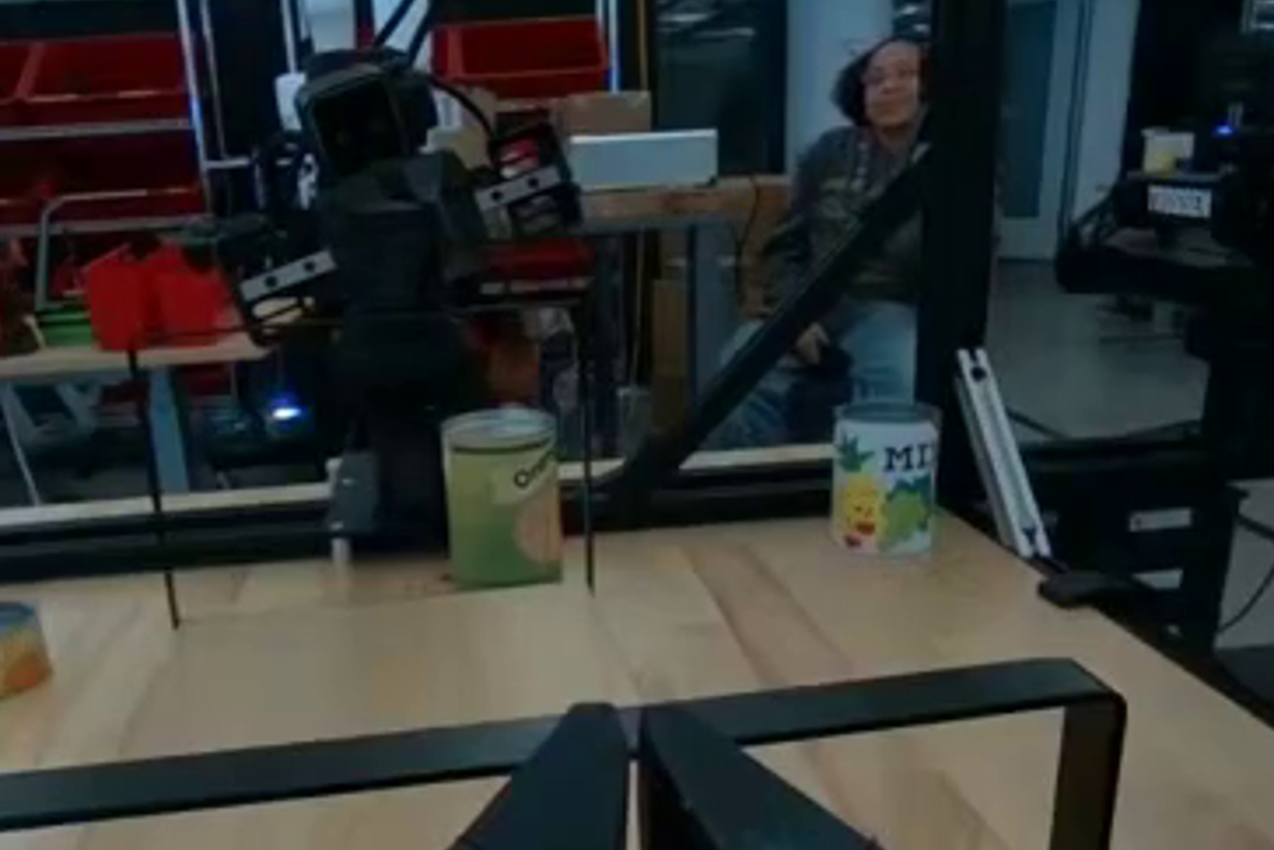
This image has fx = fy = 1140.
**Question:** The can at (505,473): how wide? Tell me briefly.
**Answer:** The can at (505,473): about 2.5 in.

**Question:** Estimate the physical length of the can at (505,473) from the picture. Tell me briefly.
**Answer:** Around 4.1 in long.

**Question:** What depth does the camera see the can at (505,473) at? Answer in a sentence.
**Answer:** It's about 25.6 in away.

